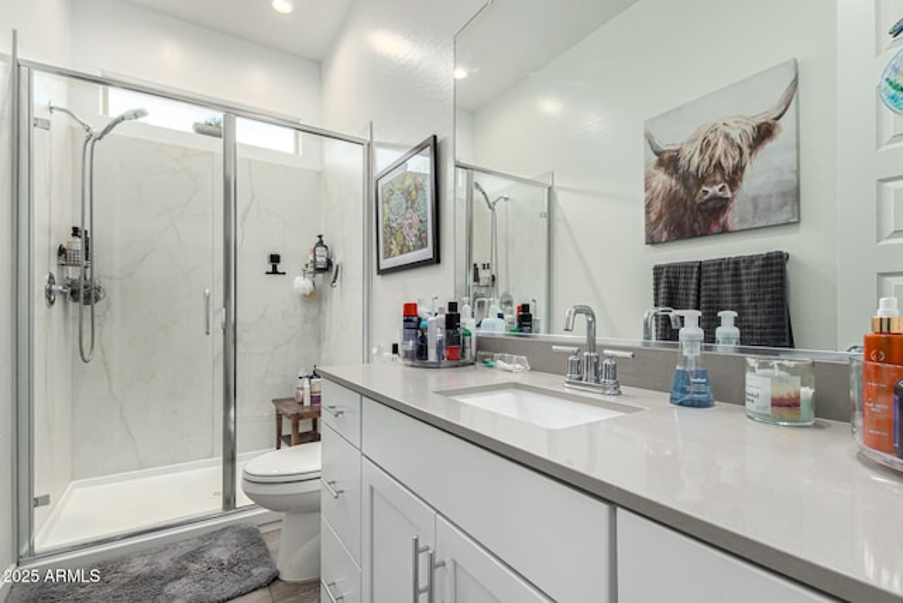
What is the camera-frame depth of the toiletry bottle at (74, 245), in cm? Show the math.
Edges: (74, 226), (74, 264)
Physical size across the line of sight ≈ 20.7 cm
Apparent size = 264 - 226 = 38 px
Focal length ≈ 420 px
Distance from the camera = focal length · physical size / apparent size = 420 · 20.7 / 38 = 228.8 cm
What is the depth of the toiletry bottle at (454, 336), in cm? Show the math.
Edges: (453, 312), (453, 361)
Physical size across the line of sight ≈ 17.3 cm
Apparent size = 361 - 312 = 49 px
Distance from the camera = focal length · physical size / apparent size = 420 · 17.3 / 49 = 148.3 cm
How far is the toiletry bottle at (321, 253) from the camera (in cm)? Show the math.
Edges: (321, 234), (321, 272)
Physical size across the line of sight ≈ 26.1 cm
Apparent size = 272 - 234 = 38 px
Distance from the camera = focal length · physical size / apparent size = 420 · 26.1 / 38 = 288.5 cm
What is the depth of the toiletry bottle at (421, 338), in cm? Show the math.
Edges: (423, 317), (421, 360)
Physical size across the line of sight ≈ 15.6 cm
Apparent size = √((423 - 421)² + (360 - 317)²) = 43 px
Distance from the camera = focal length · physical size / apparent size = 420 · 15.6 / 43 = 152.4 cm
